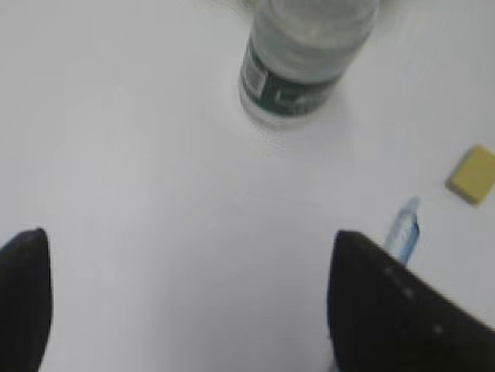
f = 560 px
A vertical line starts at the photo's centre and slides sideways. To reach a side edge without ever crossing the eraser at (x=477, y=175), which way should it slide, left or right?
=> left
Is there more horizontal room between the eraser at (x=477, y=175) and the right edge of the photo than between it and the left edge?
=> no
